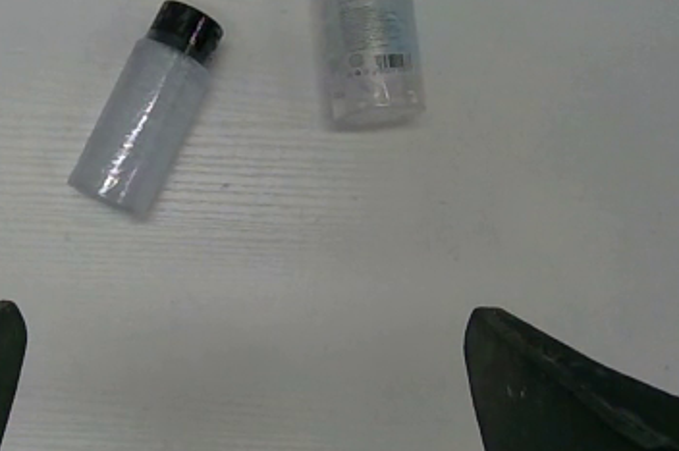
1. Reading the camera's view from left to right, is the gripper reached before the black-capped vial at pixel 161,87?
No
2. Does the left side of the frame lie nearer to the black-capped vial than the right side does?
Yes
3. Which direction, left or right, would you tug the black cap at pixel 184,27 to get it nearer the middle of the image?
Right
